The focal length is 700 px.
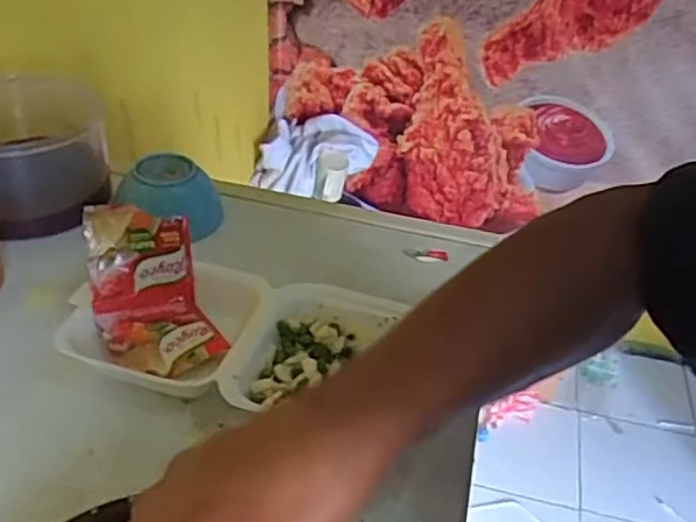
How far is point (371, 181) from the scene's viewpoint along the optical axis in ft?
5.74

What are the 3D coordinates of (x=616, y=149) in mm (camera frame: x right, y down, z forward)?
(618, -257, 1614)

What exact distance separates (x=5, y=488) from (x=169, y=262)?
19.1 centimetres

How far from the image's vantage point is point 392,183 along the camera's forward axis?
1780 millimetres

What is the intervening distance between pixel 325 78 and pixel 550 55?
501mm

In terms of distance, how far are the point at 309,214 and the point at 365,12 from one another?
0.97 meters

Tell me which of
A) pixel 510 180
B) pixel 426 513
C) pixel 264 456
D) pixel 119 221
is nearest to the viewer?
pixel 264 456

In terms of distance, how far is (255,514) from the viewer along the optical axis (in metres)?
0.25

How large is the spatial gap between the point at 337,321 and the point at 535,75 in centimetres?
116.6

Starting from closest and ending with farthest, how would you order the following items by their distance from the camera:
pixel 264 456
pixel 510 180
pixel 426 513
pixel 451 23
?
1. pixel 264 456
2. pixel 426 513
3. pixel 451 23
4. pixel 510 180

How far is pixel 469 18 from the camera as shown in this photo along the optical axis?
1476mm

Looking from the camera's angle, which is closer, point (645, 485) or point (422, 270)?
point (422, 270)

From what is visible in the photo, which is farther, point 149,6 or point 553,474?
point 553,474

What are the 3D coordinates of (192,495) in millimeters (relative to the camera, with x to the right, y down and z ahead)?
(-59, 89, 267)

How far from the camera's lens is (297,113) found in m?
1.66

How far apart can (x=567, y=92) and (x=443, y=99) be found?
0.885 feet

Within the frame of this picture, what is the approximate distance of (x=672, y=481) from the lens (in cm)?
157.4

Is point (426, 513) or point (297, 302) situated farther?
point (297, 302)

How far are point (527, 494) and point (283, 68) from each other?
1.09 metres

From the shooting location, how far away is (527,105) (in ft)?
5.13

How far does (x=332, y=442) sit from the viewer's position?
0.26m

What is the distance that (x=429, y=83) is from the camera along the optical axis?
1583 mm

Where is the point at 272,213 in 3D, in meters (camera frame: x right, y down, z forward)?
(-0.073, -0.045, 0.674)
